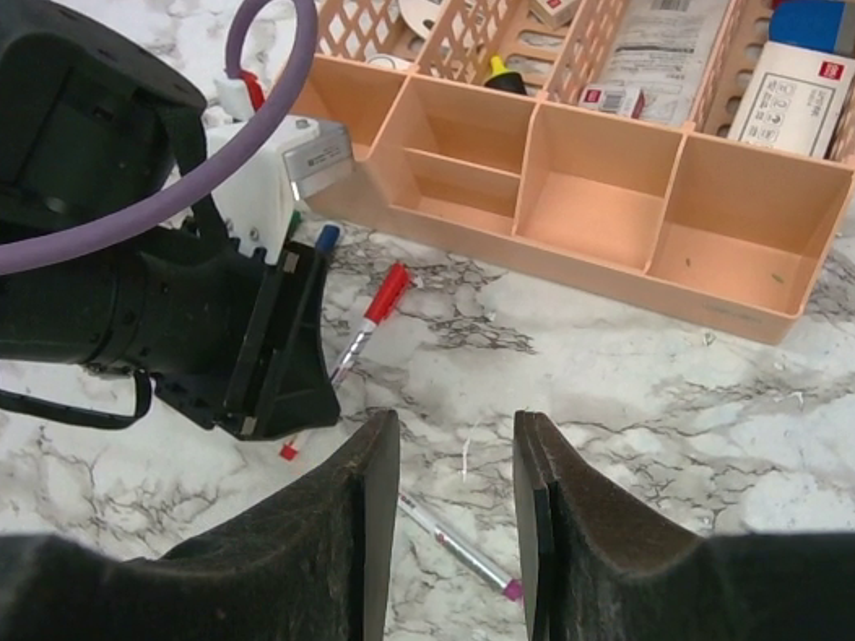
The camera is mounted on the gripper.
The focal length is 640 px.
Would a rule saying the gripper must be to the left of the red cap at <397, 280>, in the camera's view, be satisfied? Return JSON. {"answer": "no"}
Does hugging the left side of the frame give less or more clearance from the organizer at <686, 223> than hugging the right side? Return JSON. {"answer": "more"}
